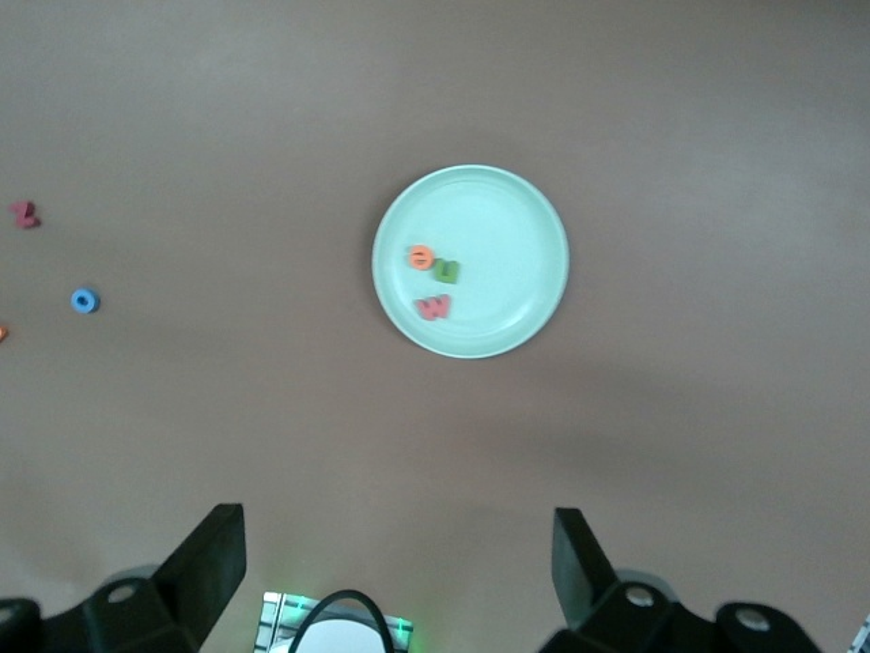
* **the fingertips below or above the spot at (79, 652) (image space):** above
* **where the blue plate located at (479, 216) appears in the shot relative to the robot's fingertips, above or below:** above
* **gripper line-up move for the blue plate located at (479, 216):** 0.057 meters to the right and 0.130 meters up
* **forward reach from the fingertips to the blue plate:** 0.401 meters
